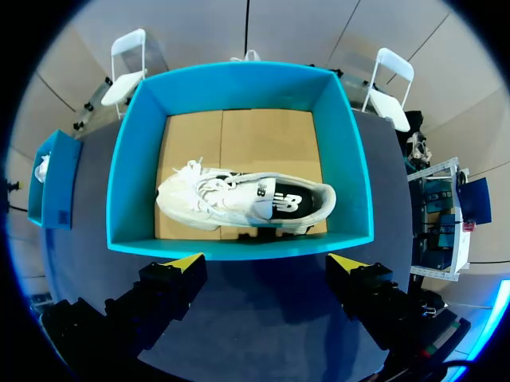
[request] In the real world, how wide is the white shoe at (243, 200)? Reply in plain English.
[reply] Best guess: 2.9 inches.
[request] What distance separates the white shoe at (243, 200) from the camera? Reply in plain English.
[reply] The depth is 8.5 inches.
